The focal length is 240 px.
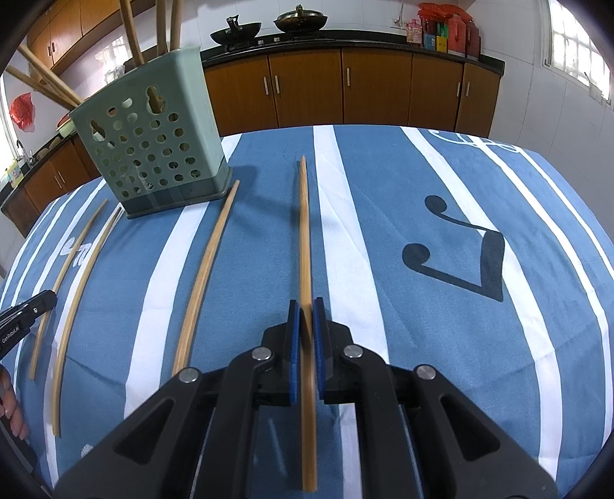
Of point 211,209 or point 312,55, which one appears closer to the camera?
point 211,209

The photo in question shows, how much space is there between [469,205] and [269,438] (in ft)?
0.78

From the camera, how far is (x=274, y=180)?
0.722 feet

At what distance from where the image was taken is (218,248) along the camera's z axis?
0.550 ft

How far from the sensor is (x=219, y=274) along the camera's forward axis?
0.15m

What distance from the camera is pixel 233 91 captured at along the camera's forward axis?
1.01 metres

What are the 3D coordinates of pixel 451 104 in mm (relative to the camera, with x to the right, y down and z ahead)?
(933, -931, 1082)

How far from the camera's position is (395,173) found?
0.22 m

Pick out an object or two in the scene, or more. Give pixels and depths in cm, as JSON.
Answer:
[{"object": "tablecloth", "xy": [422, 307], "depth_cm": 12.5}, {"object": "green perforated utensil holder", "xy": [153, 141], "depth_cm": 15.3}]

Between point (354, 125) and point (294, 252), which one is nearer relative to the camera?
point (294, 252)

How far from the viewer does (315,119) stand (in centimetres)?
119.7

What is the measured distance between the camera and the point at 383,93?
1076 mm

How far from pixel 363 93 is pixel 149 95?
51.21 inches

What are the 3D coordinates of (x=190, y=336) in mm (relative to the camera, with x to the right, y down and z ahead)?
(-68, 51, 120)

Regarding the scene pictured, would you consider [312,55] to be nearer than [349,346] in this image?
No

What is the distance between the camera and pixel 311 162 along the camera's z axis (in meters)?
0.24

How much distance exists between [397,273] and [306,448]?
0.11m

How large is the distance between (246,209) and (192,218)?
53 mm
